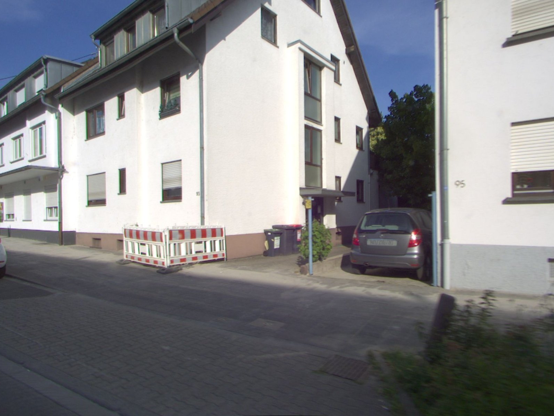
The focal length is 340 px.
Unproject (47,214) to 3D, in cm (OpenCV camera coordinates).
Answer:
(-1126, 29, 1698)

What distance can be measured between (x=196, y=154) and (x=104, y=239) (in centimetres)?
632

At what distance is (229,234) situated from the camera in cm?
1088

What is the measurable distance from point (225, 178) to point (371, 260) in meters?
5.36

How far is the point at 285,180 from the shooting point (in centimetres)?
1321

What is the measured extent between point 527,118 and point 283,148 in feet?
27.5

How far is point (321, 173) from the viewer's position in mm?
14708

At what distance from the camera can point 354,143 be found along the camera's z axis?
17.8m

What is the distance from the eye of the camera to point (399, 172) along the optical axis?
1738cm

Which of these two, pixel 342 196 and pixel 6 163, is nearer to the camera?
pixel 342 196

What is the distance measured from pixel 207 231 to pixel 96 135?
8137mm

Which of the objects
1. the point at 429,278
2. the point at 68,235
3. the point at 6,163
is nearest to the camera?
the point at 429,278

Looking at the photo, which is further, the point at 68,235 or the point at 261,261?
the point at 68,235

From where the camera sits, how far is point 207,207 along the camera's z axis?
1030 centimetres

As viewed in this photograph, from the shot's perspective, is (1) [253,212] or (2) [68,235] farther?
(2) [68,235]

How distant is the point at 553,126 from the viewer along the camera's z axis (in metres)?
5.77

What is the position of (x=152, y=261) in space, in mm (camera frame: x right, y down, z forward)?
(-3396, 1423, 9369)

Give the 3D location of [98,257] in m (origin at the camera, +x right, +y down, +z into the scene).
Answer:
(-5.96, 1.58, 11.44)

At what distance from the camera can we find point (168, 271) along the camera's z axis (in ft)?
28.3

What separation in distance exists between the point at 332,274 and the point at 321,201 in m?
6.69

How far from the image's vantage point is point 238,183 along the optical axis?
11257 millimetres

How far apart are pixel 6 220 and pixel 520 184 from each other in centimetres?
2560

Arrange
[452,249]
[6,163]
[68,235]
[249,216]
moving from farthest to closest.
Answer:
[6,163], [68,235], [249,216], [452,249]
